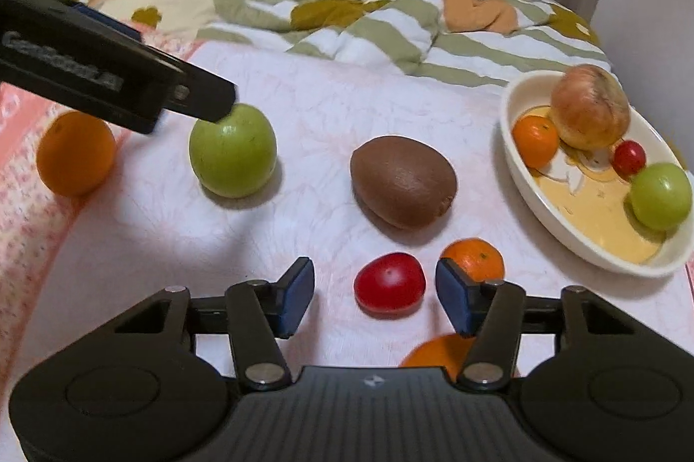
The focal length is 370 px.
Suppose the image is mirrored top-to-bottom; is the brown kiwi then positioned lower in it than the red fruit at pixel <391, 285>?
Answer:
yes
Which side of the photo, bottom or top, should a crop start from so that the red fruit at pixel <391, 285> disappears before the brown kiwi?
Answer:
bottom
